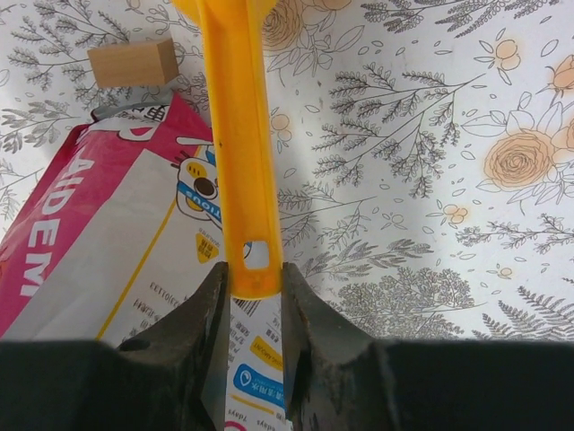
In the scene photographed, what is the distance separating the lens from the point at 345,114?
0.262 metres

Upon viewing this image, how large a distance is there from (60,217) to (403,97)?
21.0 cm

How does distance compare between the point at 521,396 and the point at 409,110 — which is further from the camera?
the point at 409,110

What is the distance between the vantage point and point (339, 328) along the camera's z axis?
0.274 ft

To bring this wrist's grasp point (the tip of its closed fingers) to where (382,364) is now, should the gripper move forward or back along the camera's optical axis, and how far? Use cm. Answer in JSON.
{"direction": "back", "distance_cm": 11.6}

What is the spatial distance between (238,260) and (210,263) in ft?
0.184

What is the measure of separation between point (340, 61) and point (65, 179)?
0.177 m

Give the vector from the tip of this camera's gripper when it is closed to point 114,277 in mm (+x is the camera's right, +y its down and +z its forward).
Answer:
(-59, 5, 5)

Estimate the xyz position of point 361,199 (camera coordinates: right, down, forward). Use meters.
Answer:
(0.055, -0.012, 0.294)

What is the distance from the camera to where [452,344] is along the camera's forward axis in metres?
0.034

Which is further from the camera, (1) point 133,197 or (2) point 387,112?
(2) point 387,112

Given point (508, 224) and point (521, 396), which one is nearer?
point (521, 396)

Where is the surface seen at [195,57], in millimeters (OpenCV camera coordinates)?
(-61, -106, 256)

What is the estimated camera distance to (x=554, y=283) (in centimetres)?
30.7

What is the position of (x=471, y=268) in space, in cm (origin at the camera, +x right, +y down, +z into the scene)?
(14.2, 4.1, 31.1)

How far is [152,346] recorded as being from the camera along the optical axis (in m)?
0.069

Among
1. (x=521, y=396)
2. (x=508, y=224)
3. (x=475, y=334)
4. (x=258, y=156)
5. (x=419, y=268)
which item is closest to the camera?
(x=521, y=396)

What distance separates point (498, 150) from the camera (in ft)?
0.853

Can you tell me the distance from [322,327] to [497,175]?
9.17 inches

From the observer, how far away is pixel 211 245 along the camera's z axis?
7.96 inches

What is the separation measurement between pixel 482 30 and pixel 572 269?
0.190 m

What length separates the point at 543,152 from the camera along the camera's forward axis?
25.6cm

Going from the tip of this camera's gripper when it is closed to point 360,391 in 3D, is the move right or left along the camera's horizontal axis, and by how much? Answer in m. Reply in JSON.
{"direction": "right", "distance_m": 0.019}

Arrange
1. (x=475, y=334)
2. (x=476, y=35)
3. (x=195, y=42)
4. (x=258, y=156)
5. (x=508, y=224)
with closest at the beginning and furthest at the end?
1. (x=258, y=156)
2. (x=476, y=35)
3. (x=195, y=42)
4. (x=508, y=224)
5. (x=475, y=334)

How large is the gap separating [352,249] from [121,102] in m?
0.212

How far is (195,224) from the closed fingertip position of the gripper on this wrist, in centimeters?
6.4

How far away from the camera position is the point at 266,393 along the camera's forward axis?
207mm
